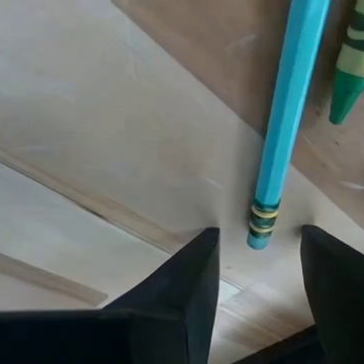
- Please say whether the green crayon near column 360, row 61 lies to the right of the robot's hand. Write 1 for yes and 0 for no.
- 1
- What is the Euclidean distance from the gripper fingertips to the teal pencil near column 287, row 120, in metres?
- 0.047 metres
